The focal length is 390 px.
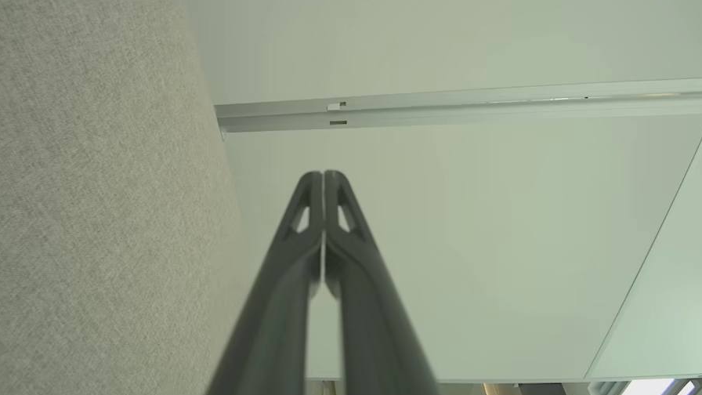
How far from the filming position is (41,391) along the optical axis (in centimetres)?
16.0

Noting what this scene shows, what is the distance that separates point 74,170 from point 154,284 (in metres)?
0.11

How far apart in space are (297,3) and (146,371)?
0.51m

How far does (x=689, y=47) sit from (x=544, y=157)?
25.2 centimetres

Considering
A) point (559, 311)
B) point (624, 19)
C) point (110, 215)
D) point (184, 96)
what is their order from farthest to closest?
point (559, 311)
point (624, 19)
point (184, 96)
point (110, 215)

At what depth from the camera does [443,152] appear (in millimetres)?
701

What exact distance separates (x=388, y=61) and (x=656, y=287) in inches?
29.53

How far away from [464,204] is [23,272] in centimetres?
70.9

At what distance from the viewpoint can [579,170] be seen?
2.337 ft

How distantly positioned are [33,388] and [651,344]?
119.2 centimetres

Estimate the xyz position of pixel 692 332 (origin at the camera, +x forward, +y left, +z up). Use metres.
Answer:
(0.944, -0.775, -0.306)

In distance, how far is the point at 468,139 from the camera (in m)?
0.68

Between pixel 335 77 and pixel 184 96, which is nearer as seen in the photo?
pixel 184 96

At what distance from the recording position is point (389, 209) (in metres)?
0.78

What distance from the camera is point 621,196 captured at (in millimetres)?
741

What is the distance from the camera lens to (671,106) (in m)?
0.63

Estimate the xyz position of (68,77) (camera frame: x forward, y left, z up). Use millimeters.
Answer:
(174, 142, 60)

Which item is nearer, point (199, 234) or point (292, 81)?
point (199, 234)

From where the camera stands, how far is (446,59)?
0.59m

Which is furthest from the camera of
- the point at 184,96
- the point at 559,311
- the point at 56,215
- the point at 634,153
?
the point at 559,311

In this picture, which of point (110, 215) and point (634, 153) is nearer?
point (110, 215)

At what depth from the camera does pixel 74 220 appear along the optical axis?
0.589 ft

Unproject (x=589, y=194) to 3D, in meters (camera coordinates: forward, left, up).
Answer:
(0.741, -0.433, 0.007)
